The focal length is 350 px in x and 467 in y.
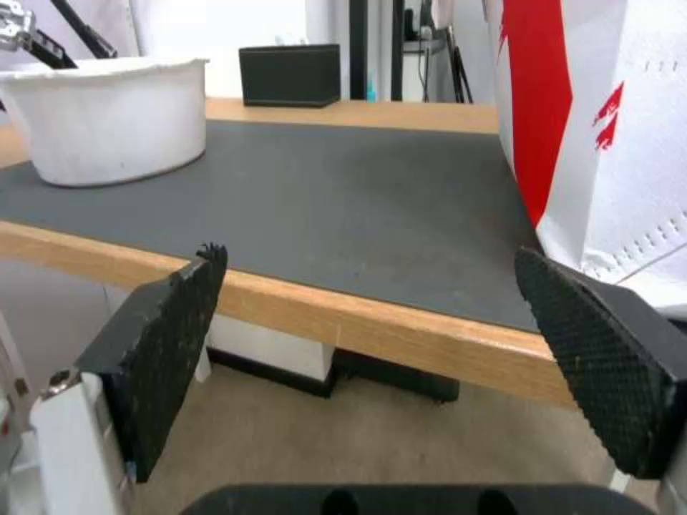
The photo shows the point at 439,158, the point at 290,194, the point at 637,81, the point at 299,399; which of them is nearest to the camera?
the point at 637,81

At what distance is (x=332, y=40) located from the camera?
3.300 ft

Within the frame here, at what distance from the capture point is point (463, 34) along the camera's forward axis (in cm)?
275.9

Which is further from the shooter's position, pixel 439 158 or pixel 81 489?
pixel 439 158

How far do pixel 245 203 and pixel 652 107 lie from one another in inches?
12.62

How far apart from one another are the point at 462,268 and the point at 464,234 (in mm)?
44

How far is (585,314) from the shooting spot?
0.300ft

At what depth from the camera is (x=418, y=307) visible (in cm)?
22.9

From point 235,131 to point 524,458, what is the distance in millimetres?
1035

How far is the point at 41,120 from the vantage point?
0.36m

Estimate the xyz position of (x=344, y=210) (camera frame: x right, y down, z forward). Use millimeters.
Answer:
(1, -32, 341)

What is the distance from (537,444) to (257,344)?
950 mm

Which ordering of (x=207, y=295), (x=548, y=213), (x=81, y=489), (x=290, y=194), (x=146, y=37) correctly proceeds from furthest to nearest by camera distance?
(x=146, y=37), (x=290, y=194), (x=548, y=213), (x=207, y=295), (x=81, y=489)

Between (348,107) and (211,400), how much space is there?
92.4 centimetres

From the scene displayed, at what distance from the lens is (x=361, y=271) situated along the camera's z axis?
10.24 inches

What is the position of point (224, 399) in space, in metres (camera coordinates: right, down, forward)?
(-0.427, 0.389, 1.241)

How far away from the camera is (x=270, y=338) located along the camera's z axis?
1233 mm

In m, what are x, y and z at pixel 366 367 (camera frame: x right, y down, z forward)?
(0.083, 0.309, 1.270)

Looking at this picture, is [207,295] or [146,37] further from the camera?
[146,37]

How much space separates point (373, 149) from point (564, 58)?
0.31m

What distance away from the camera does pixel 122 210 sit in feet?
1.20

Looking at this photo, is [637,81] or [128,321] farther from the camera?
[637,81]

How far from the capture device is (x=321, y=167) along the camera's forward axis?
44.2cm
